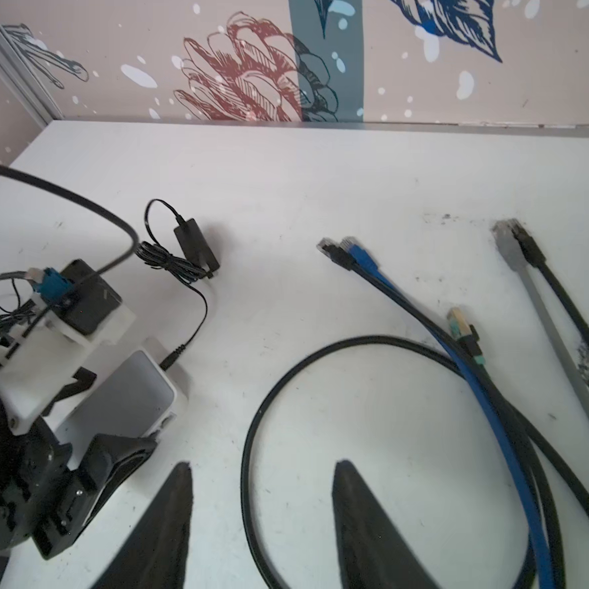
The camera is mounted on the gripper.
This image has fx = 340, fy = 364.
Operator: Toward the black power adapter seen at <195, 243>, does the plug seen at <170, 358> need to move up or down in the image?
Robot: up
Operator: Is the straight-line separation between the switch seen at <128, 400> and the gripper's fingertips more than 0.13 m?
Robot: yep
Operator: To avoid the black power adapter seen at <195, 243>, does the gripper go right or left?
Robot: right
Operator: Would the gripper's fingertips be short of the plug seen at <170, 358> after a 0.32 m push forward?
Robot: nope
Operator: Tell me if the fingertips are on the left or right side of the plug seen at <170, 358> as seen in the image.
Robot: right
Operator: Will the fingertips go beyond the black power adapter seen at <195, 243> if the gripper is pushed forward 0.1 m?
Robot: nope
